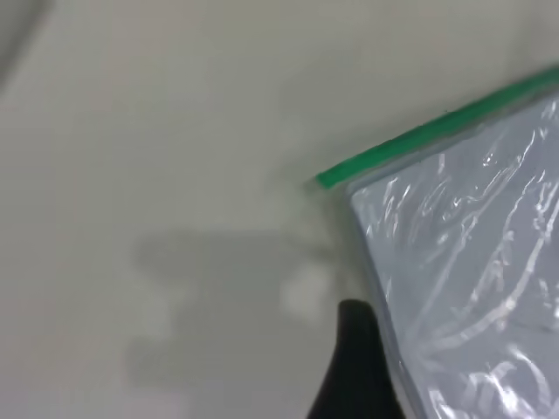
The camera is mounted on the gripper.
Q: What's the distance from my viewpoint to pixel (219, 102)?
A: ~29.8 cm
Q: From the camera, how far is pixel (101, 136)?
A: ~28.9 cm
Q: What distance is pixel (157, 113) from the camera at?
A: ~29.3 cm
Q: Compute the depth of pixel (113, 351) in camera coordinates.
A: ~28.2 cm
Q: Camera distance of pixel (307, 291)?
A: ~29.4 cm
Q: how far away is pixel (219, 102) from pixel (307, 291)
A: ~11.6 cm
